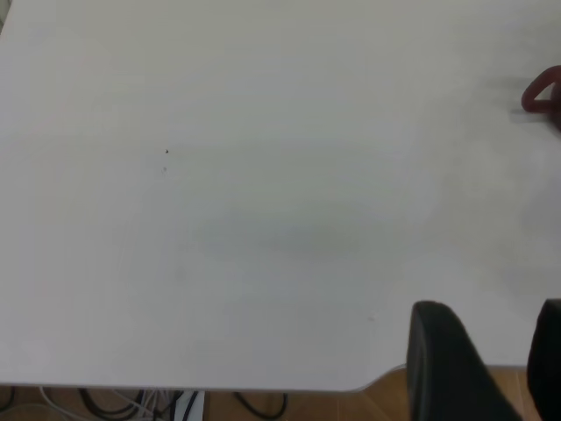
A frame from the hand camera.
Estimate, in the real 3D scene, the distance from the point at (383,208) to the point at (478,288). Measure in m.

0.113

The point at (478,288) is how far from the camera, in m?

0.483

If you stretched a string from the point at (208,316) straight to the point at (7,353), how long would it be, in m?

0.177

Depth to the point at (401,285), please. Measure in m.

0.487

